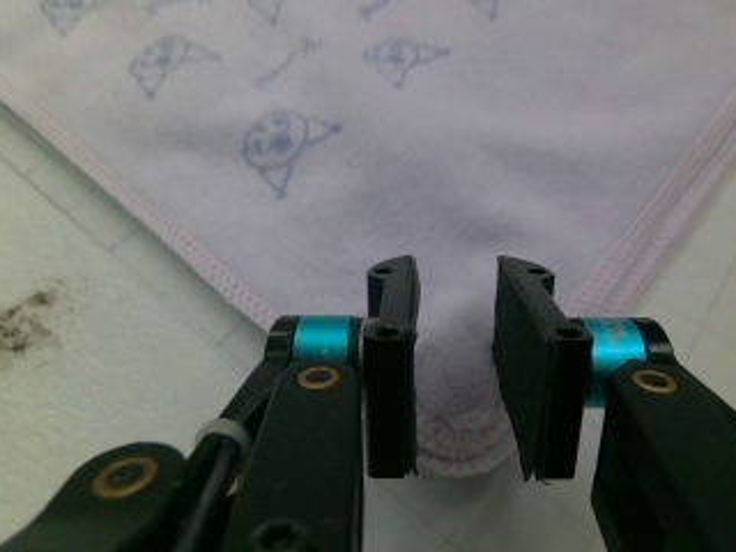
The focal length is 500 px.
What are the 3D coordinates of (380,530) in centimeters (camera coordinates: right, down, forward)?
(0.3, 5.3, 10.4)

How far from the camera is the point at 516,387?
86 millimetres

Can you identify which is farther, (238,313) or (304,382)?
(238,313)

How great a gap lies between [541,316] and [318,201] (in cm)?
8.3

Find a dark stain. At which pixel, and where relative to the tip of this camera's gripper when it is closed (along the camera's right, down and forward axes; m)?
(17, 320), offset (-0.111, 0.004, 0.027)

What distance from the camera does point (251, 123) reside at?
16.8cm

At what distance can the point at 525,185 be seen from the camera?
0.139 m

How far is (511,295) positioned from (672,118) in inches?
4.34

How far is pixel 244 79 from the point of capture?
0.589 ft

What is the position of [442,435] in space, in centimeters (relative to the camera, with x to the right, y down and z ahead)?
(1.5, 3.1, 9.6)

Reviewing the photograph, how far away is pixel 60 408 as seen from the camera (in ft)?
0.411

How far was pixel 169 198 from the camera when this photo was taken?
0.489ft

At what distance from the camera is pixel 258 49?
0.186 m

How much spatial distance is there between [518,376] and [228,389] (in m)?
0.071

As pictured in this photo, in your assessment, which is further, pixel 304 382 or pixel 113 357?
pixel 113 357

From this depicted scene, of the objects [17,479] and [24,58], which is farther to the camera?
[24,58]

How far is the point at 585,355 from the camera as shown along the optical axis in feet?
0.230
